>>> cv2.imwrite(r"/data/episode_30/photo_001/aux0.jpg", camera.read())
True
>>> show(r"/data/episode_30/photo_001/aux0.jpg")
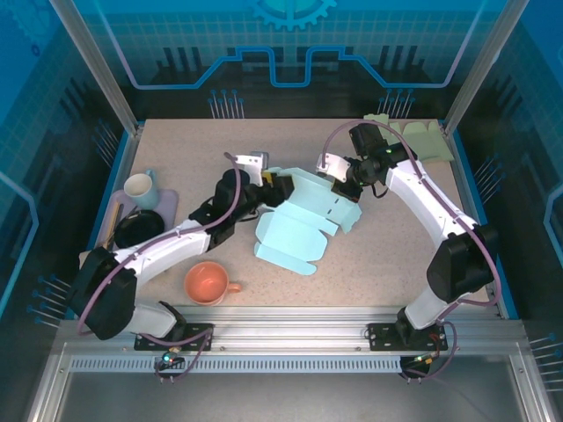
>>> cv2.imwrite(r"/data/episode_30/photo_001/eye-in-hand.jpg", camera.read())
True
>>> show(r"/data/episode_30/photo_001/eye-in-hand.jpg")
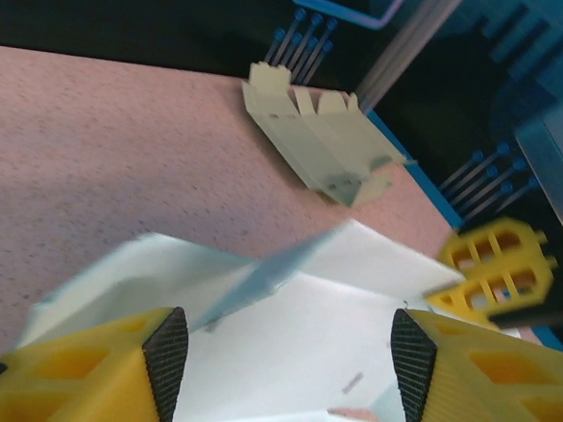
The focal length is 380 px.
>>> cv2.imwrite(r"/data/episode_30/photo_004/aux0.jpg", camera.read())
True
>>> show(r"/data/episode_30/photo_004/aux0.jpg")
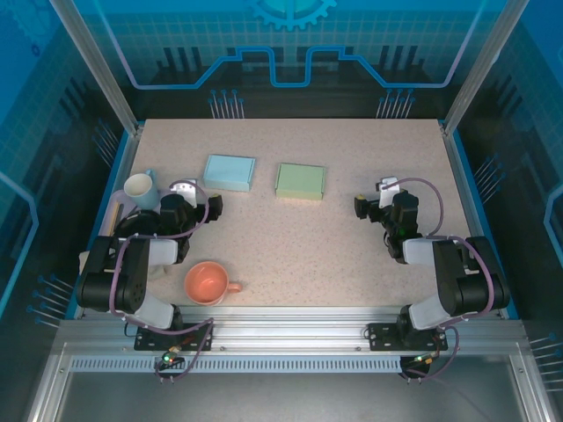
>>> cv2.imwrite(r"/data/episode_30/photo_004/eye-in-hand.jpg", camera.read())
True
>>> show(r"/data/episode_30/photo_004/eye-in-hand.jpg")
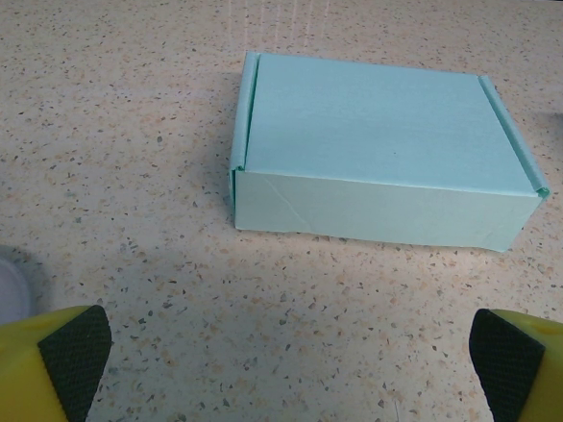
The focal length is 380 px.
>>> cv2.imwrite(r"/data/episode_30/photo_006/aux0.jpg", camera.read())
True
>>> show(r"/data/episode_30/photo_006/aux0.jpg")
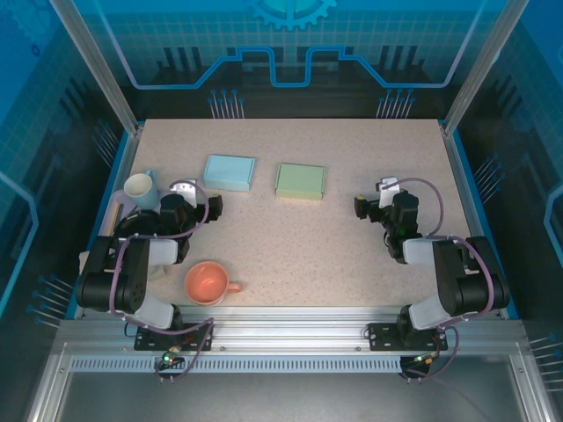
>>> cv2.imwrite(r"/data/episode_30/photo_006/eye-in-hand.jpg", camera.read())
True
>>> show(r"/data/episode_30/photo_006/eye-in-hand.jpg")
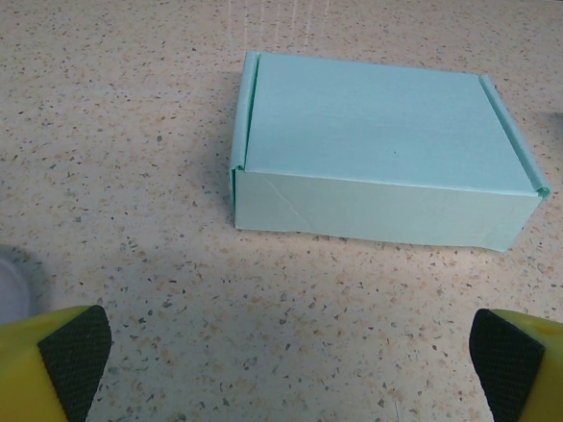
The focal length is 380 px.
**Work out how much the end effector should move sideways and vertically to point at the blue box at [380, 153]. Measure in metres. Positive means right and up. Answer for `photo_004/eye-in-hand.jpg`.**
0.044, 0.006

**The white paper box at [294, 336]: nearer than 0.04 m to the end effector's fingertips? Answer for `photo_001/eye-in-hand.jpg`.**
No.

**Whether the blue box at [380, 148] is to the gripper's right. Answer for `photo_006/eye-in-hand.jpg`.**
Yes.

